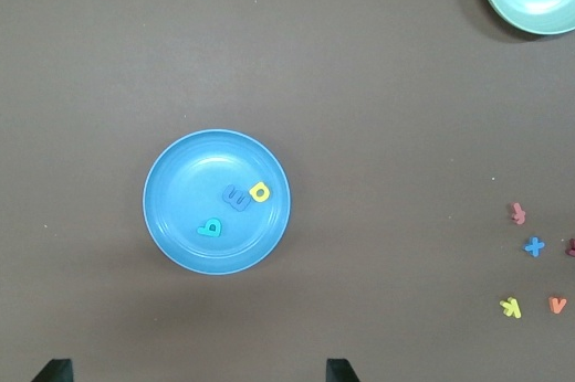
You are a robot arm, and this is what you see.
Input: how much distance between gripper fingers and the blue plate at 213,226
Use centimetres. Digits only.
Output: 43.7
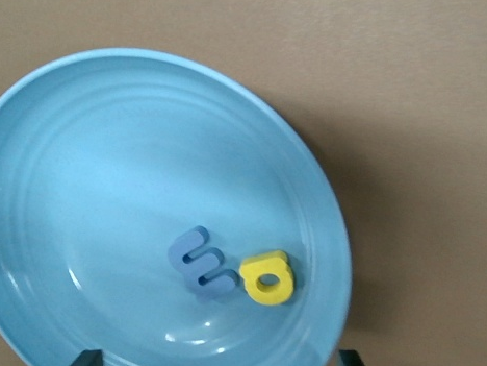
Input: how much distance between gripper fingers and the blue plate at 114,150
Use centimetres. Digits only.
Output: 11.2
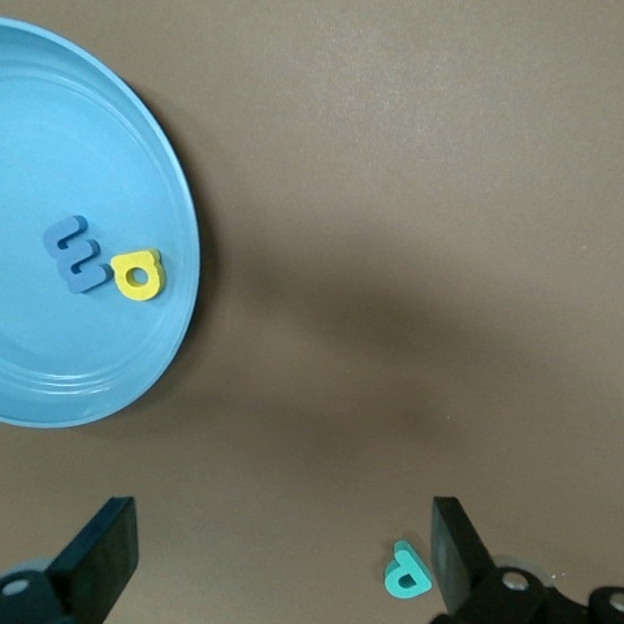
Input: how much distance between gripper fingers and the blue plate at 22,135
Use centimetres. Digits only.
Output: 22.4
